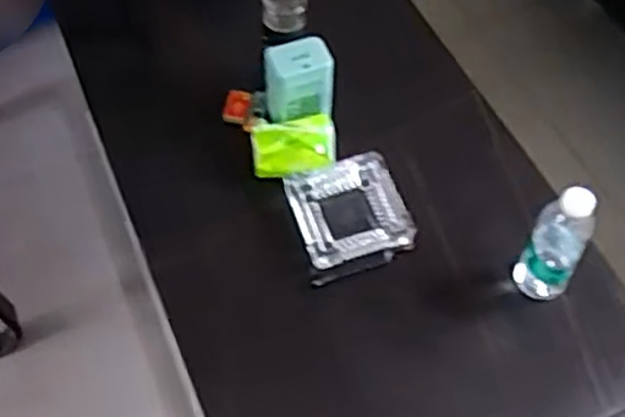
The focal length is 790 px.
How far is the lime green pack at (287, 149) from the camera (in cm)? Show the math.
Endpoints: (250, 144), (335, 144)
Actual span ≈ 12.9 cm
Apparent span = 335 - 250 = 85 px
Distance from the camera = focal length · actual span / apparent span = 790 · 12.9 / 85 = 119.9 cm
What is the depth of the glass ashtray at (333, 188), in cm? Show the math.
Endpoints: (299, 230), (401, 196)
Actual span ≈ 16.0 cm
Apparent span = √((401 - 299)² + (230 - 196)²) = 108 px
Distance from the camera = focal length · actual span / apparent span = 790 · 16.0 / 108 = 117.0 cm
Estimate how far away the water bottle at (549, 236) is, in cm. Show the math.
Endpoints: (584, 186), (530, 297)
Actual span ≈ 15.8 cm
Apparent span = √((584 - 530)² + (297 - 186)²) = 123 px
Distance from the camera = focal length · actual span / apparent span = 790 · 15.8 / 123 = 101.5 cm
